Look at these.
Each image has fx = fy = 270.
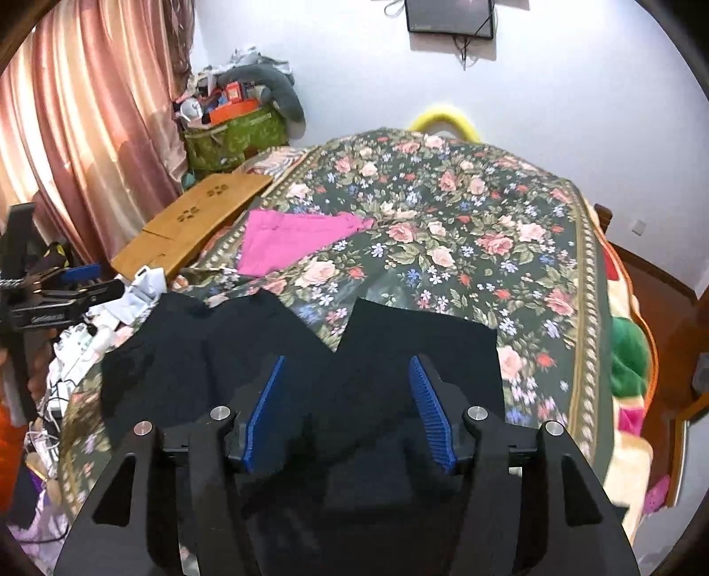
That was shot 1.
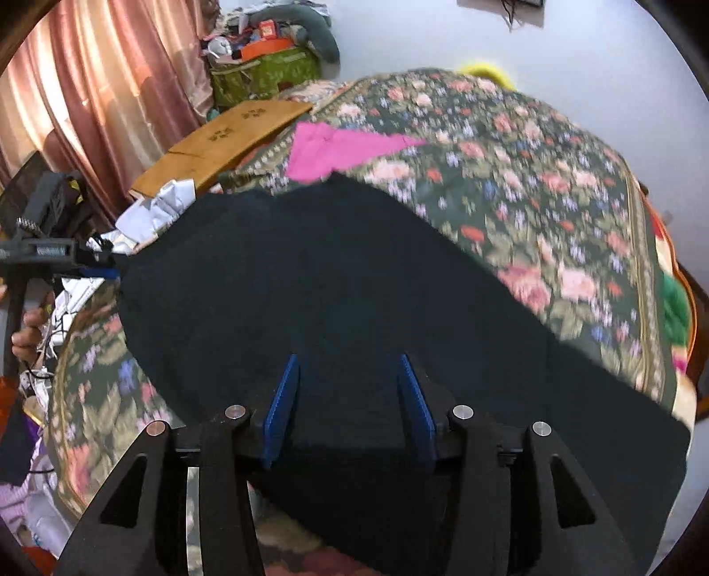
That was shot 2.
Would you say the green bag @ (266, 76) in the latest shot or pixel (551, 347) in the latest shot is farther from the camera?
green bag @ (266, 76) in the latest shot
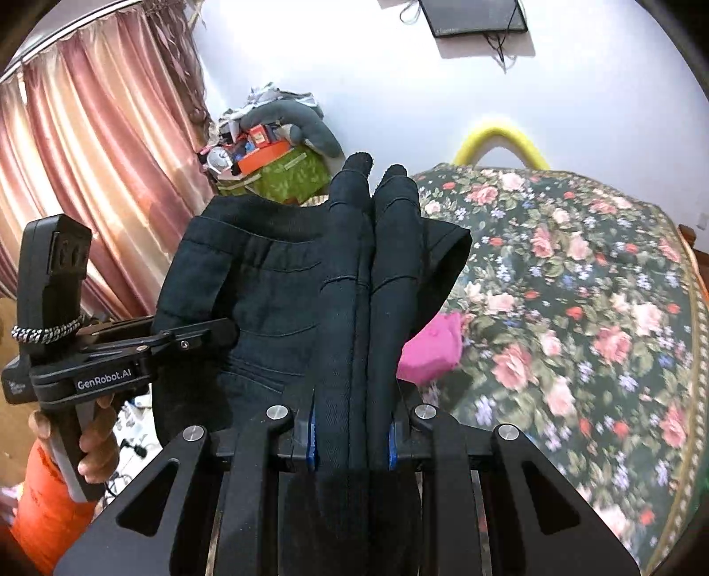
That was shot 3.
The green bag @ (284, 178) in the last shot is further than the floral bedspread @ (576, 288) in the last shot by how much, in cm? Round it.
101
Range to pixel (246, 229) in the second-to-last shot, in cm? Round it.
23
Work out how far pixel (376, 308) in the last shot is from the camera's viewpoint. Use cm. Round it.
9
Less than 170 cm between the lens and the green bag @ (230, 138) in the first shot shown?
yep
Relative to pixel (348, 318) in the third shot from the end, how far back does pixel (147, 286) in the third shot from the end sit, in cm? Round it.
17
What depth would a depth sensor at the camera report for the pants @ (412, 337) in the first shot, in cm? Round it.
29
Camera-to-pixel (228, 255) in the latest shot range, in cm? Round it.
17
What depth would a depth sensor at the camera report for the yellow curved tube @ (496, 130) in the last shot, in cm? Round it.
91
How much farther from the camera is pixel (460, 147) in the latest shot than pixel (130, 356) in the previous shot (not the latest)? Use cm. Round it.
94
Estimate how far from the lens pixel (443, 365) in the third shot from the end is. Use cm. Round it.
25
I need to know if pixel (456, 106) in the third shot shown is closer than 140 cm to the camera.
yep
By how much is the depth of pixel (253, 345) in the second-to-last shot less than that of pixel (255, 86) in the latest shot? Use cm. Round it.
114
